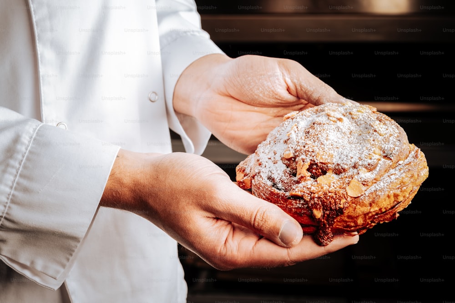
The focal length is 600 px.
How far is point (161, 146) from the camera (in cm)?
54.9
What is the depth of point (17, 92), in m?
0.479
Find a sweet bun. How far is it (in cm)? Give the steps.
Pixel: (336, 170)
Edge pixels: (236, 170), (427, 168)
Size in pixels = sqrt((427 - 236)^2 + (170 - 168)^2) = 191 px
True size ≈ 13.5 cm
Distance = focal length * true size / size in pixels = 600 * 13.5 / 191 = 42.4 cm
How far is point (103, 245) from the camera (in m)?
0.508
